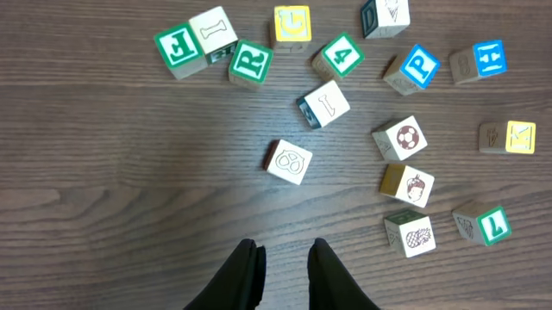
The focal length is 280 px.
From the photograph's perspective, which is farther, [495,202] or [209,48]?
[495,202]

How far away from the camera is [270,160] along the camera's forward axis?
0.234 meters

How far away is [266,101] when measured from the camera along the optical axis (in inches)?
10.14

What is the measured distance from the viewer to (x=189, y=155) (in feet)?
0.815

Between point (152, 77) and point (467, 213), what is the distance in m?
0.318

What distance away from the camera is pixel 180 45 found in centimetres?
21.8

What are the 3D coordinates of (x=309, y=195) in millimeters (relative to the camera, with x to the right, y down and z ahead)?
(31, 38, 263)

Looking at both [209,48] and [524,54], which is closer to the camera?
[209,48]

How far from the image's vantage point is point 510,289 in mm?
293

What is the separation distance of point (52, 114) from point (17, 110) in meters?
0.026

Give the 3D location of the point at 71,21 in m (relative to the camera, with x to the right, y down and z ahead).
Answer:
(-0.174, -0.114, 0.235)

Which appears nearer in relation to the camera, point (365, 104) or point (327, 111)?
point (327, 111)

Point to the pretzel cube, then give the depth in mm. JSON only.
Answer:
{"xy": [289, 162], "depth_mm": 230}

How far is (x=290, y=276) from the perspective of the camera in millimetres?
261

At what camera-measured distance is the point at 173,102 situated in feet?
0.809

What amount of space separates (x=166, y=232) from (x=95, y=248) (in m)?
0.061

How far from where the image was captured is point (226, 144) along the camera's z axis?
0.253 meters

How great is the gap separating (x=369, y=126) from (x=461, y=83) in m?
0.105
